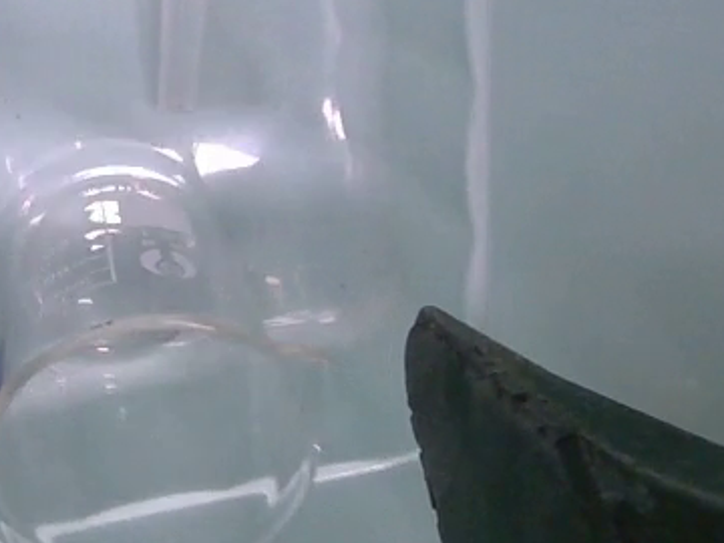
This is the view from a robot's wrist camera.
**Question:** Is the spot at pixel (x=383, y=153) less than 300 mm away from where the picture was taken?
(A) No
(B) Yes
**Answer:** B

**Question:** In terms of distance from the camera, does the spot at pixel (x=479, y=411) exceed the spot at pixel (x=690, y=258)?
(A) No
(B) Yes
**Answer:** A

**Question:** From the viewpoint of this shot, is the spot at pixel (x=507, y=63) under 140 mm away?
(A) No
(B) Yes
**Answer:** A

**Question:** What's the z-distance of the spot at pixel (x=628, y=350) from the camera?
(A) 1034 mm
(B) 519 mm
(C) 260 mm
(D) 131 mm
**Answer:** C

